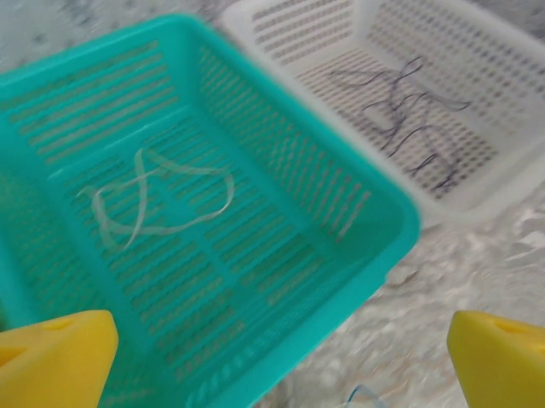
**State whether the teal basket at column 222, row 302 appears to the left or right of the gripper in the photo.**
left

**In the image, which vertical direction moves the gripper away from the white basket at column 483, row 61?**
down

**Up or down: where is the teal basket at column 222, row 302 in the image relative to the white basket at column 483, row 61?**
down

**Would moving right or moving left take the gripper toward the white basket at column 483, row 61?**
right

